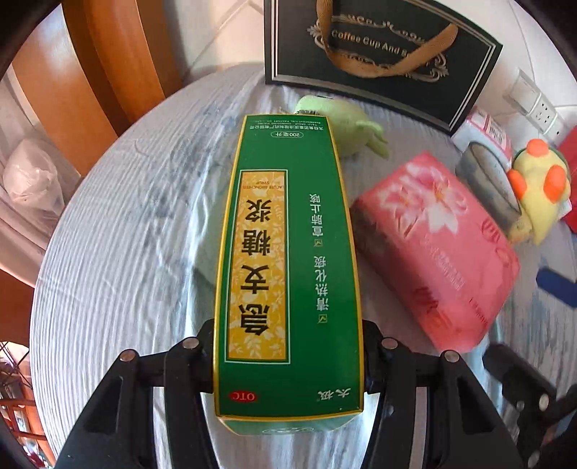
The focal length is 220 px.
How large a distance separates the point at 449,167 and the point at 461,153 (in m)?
0.06

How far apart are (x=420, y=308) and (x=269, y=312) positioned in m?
0.10

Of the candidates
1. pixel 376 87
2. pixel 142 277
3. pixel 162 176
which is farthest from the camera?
pixel 376 87

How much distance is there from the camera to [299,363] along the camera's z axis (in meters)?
0.07

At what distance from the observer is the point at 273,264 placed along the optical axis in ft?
0.26

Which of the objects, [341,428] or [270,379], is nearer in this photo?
[270,379]

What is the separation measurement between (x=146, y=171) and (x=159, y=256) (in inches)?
3.90

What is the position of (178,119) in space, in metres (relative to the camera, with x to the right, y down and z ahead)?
(-0.130, -0.149, 0.212)

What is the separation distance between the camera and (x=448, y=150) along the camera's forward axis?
0.677 ft

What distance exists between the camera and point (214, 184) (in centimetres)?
17.0

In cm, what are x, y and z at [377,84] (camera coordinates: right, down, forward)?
(10.8, -19.2, 19.8)

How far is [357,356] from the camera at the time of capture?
6.6 cm

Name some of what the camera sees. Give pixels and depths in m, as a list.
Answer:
- wrinkly table cover (119, 253): 0.146 m
- long green box (289, 260): 0.079 m

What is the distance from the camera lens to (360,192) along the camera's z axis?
0.556 feet

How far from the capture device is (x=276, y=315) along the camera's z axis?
0.234ft

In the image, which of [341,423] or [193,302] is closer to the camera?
[341,423]

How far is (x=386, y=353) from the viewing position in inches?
2.66

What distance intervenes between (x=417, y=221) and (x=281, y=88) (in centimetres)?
24.2
